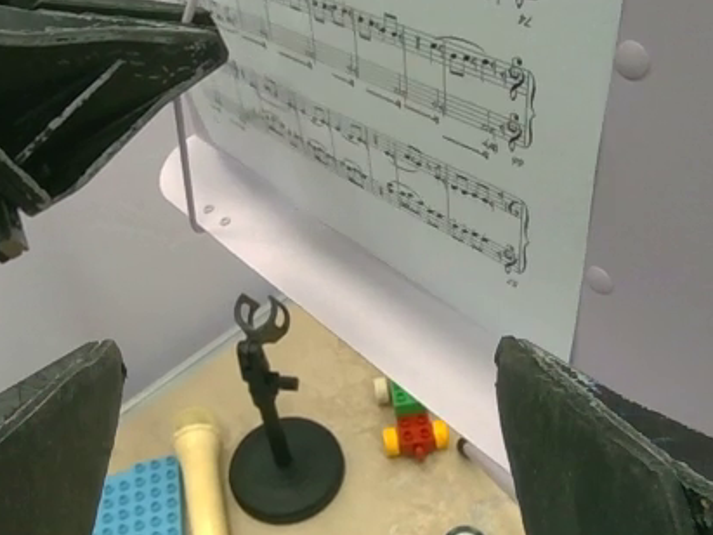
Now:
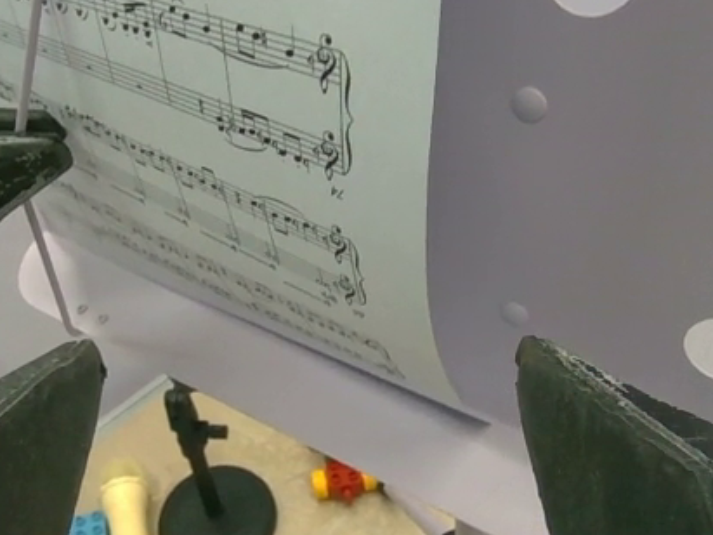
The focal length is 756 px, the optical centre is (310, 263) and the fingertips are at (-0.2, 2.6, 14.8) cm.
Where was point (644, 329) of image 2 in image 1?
out of view
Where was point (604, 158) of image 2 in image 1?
[708, 124]
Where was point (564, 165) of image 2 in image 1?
[664, 128]
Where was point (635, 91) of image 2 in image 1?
out of view
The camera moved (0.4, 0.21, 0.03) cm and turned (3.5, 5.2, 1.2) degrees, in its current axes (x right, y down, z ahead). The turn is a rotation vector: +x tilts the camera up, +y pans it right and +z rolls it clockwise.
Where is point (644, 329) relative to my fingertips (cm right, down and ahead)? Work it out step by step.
Match in image 1: out of view, so can't triangulate
Depth by eye ≈ 19.0 cm
Right of the camera = (x − centre x) × depth / focal length = (644 − 310) × 19.0 / 756 = 8.4 cm
Down from the camera = (y − centre y) × depth / focal length = (329 − 263) × 19.0 / 756 = 1.7 cm
Offset = (right, down, depth) − fingertips = (8.4, 1.7, 19.0) − (-0.2, 2.6, 14.8) = (8.6, -0.9, 4.2) cm
Between the fingers? no
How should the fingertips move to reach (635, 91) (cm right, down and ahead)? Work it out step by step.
Match in image 1: out of view, so can't triangulate
Depth by eye ≈ 15.8 cm
Right of the camera = (x − centre x) × depth / focal length = (635 − 310) × 15.8 / 756 = 6.8 cm
Down from the camera = (y − centre y) × depth / focal length = (91 − 263) × 15.8 / 756 = -3.6 cm
Offset = (right, down, depth) − fingertips = (6.8, -3.6, 15.8) − (-0.2, 2.6, 14.8) = (7.0, -6.2, 1.0) cm
Between the fingers? no
